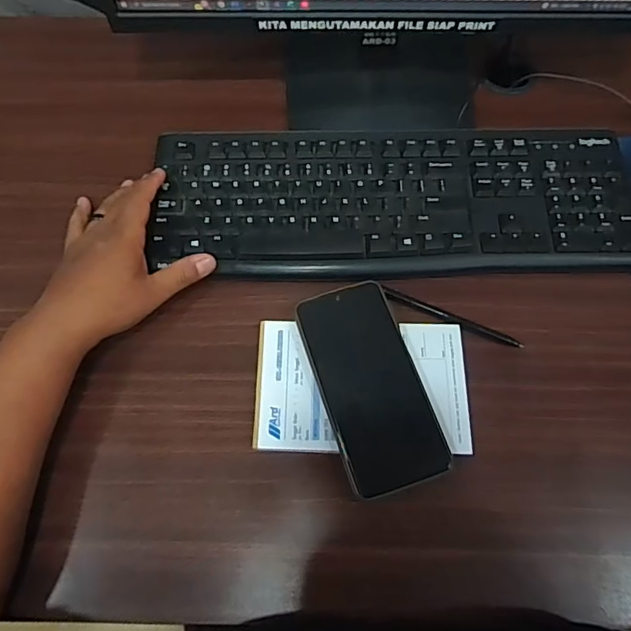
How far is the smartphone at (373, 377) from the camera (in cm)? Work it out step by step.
Opposite edges: (335, 290), (406, 487)
Physical size parallel to the image plane ≈ 16.6 cm
Apparent size = √((406 - 335)² + (487 - 290)²) = 209 px
Focal length ≈ 500 px
Distance = focal length × physical size / apparent size = 500 × 16.6 / 209 = 39.7 cm
